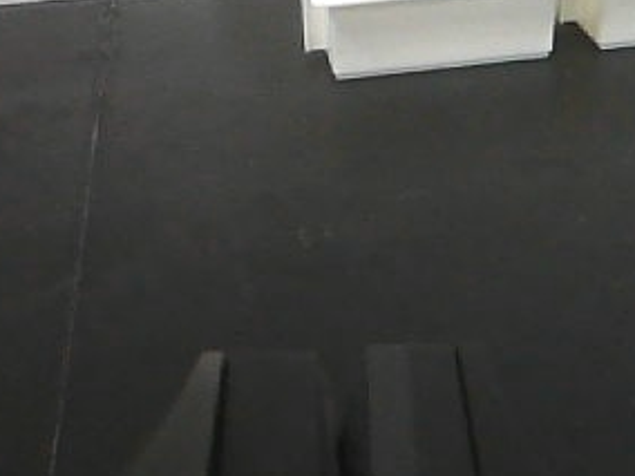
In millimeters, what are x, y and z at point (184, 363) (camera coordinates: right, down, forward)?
(-50, 47, 423)

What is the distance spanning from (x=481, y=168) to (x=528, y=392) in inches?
6.65

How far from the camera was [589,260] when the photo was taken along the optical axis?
461 mm

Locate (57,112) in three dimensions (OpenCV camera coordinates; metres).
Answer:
(-0.149, -0.072, 0.631)

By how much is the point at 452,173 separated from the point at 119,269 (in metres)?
0.17

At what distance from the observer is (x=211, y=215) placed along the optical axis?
0.52 m

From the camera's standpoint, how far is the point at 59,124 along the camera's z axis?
61.9 centimetres

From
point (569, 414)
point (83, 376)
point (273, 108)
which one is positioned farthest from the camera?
point (273, 108)

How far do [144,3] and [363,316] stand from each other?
426 millimetres

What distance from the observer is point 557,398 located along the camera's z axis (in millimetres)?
389

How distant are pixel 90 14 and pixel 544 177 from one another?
0.39 m

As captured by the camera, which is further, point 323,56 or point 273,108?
point 323,56

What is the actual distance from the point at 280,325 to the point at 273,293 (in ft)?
0.07

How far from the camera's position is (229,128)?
1.959 feet

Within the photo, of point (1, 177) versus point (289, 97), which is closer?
point (1, 177)

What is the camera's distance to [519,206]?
19.78 inches

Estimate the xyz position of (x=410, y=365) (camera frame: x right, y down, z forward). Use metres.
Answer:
(0.009, 0.012, 0.107)

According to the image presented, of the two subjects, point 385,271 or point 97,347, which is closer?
point 97,347

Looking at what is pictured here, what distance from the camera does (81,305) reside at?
18.18 inches

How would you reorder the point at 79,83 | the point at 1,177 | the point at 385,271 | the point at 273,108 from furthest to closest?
1. the point at 79,83
2. the point at 273,108
3. the point at 1,177
4. the point at 385,271

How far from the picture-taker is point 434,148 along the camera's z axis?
557 mm

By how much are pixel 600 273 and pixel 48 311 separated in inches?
8.92

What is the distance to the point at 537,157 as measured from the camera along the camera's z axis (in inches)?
21.34
